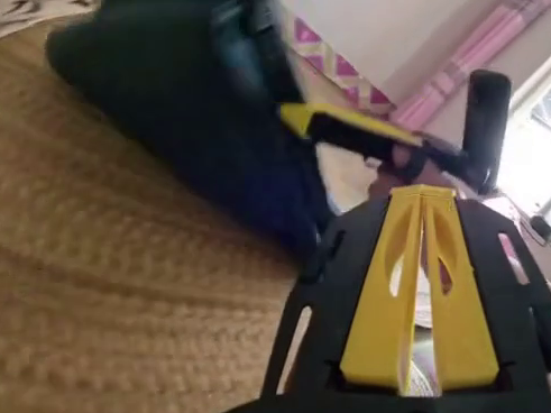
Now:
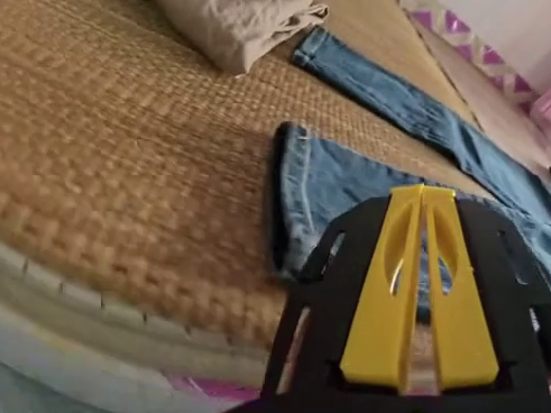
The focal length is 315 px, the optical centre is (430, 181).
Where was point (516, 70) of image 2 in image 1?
[371, 82]
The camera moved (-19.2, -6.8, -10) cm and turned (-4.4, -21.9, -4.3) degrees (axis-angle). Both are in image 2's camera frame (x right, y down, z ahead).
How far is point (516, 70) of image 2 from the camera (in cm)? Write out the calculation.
In image 1: (371, 82)
Lens distortion: too large to triangulate
Estimated depth ≈ 259.4 cm
